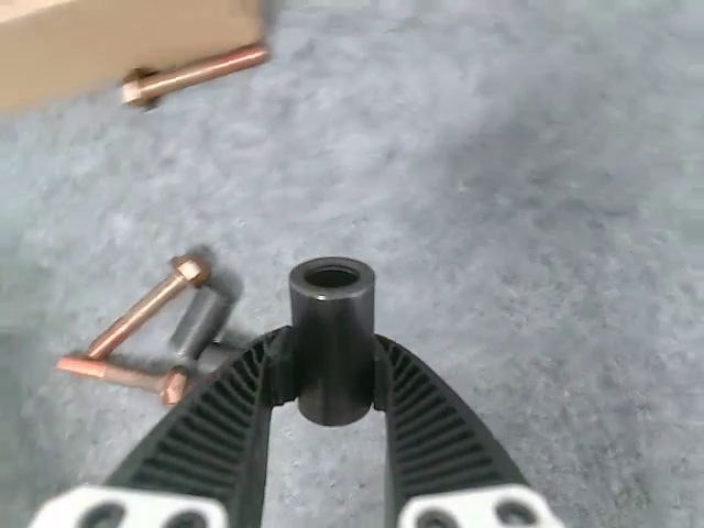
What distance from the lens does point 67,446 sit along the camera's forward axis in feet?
0.851

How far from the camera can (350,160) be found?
24.7cm

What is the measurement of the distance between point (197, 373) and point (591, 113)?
0.229 meters

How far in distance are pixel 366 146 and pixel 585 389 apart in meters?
0.153

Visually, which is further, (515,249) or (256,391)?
(515,249)

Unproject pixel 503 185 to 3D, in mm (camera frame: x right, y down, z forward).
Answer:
(67, -38, 236)

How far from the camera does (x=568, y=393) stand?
227 millimetres

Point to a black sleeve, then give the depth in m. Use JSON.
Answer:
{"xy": [332, 304], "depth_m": 0.107}

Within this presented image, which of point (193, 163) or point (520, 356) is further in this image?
point (193, 163)

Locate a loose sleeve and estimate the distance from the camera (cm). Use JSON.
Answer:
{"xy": [198, 319], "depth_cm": 23.7}

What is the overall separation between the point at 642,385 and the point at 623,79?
14.0 centimetres

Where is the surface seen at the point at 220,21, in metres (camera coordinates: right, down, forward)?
(-0.065, -0.111, 0.228)

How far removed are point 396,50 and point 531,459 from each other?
0.205m

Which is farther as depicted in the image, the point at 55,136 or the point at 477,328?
the point at 55,136

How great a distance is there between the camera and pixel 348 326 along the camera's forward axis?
0.110 meters

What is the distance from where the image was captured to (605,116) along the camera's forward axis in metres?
0.232

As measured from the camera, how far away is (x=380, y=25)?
249mm

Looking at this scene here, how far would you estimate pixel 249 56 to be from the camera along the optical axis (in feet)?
0.819

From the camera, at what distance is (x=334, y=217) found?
247 millimetres
